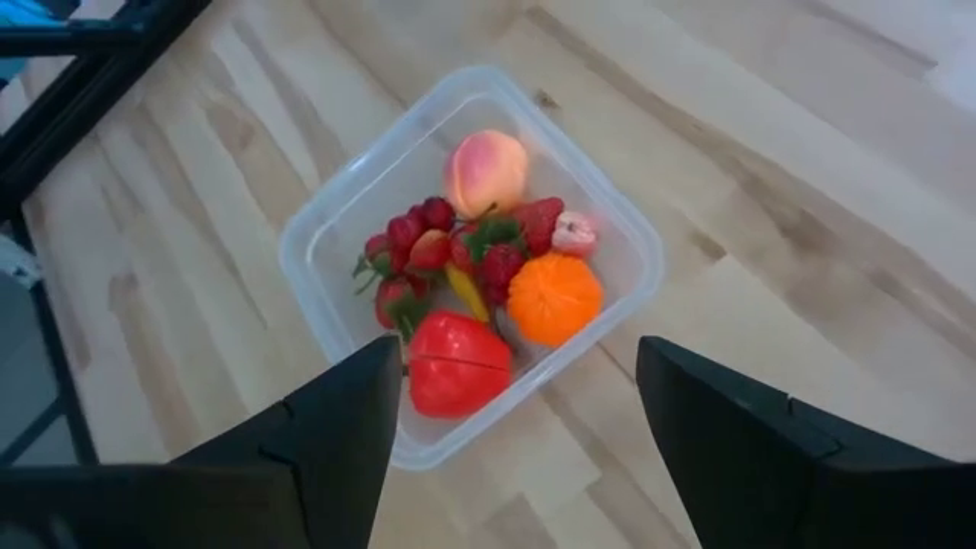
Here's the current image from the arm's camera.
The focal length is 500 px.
the small red fruit @ (432, 246) forward distance from tips along the approach axis (cm): 18.6
sideways alignment to the small red fruit @ (432, 246) (cm): left 4.3
